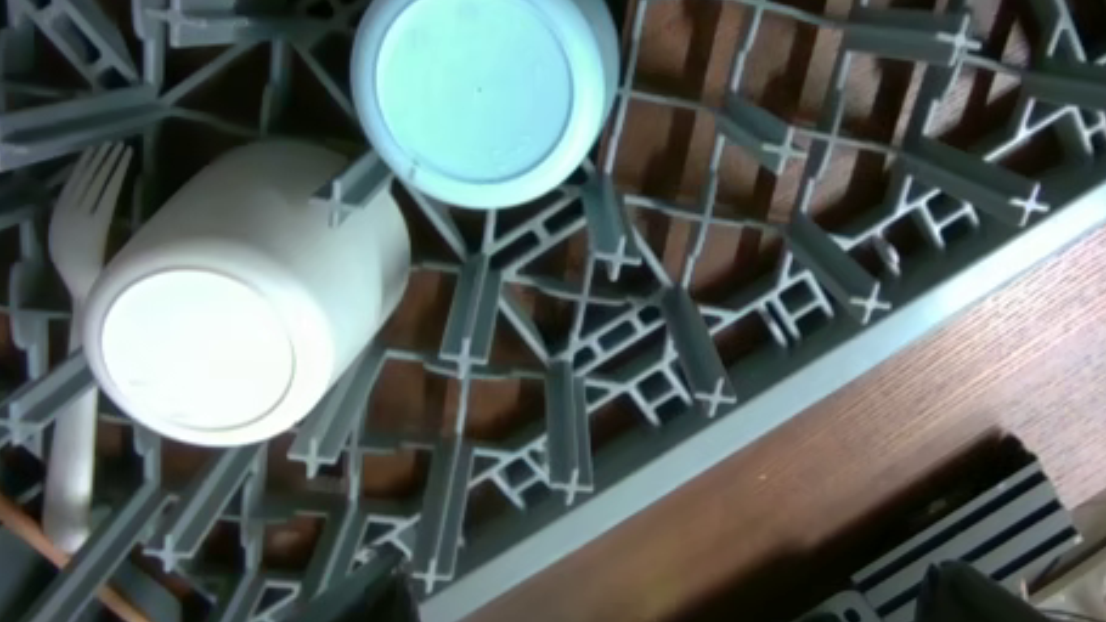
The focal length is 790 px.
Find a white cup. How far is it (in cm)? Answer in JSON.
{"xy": [246, 295], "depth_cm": 18.8}
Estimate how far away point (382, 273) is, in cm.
24.4
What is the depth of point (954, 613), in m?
0.09
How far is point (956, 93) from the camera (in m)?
0.30
